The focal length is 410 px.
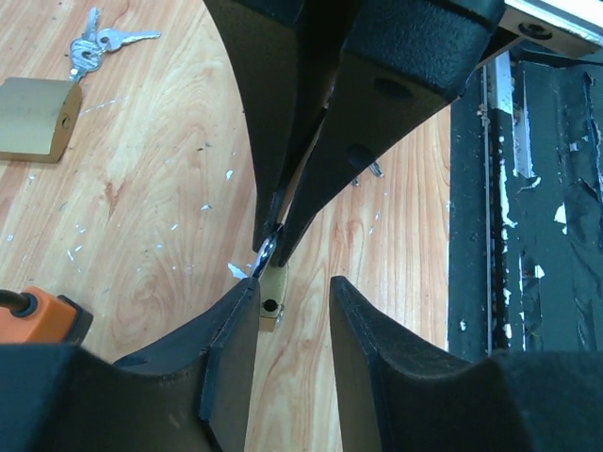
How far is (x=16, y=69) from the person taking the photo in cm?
27.6

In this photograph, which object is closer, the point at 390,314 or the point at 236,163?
the point at 390,314

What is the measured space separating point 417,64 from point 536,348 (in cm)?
20.8

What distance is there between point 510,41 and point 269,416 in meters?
0.18

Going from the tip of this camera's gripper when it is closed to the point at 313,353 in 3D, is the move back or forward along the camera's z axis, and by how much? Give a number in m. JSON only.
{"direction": "forward", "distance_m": 0.061}

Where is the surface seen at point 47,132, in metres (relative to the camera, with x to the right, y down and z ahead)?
(-0.151, -0.056, 0.237)

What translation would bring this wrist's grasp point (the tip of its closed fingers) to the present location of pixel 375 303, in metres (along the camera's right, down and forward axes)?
(0.044, 0.022, 0.074)

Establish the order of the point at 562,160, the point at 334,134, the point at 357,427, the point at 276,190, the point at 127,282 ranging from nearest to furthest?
the point at 357,427, the point at 334,134, the point at 276,190, the point at 127,282, the point at 562,160

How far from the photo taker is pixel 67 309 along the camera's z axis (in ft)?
0.62

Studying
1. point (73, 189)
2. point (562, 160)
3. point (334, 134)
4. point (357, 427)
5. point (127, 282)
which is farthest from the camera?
point (562, 160)

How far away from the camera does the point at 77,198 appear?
23.8 cm

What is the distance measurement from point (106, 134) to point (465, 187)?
0.765 ft

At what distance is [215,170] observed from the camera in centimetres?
25.2

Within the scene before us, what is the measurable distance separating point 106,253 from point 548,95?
0.32m

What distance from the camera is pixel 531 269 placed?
0.24 m

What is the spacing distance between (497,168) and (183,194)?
20.2 centimetres

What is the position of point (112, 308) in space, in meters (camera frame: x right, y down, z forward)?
(-0.101, 0.044, 0.213)

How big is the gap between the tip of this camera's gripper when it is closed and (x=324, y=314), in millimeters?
77

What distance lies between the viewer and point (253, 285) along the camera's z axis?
131 mm

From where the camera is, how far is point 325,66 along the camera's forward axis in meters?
0.10

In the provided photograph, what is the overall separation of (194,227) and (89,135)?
0.10 m

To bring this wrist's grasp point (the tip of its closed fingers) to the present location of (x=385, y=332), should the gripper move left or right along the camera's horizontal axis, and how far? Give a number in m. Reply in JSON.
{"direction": "right", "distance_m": 0.023}

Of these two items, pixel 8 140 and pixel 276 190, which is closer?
pixel 276 190

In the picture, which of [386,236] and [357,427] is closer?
[357,427]

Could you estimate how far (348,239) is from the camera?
23.8 centimetres

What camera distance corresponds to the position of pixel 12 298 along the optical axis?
15.8 centimetres

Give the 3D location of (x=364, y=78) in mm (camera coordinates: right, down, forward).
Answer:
(12, -27, 76)
